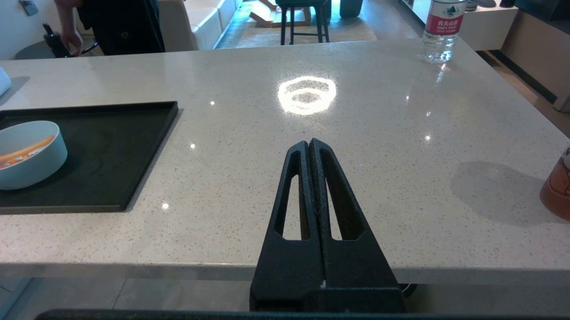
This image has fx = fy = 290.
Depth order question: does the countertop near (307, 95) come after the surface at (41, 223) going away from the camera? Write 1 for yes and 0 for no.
1

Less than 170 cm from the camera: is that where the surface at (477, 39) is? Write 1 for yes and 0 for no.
0

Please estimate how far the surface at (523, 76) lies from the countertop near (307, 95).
2.382 m

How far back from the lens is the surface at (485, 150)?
0.396 m

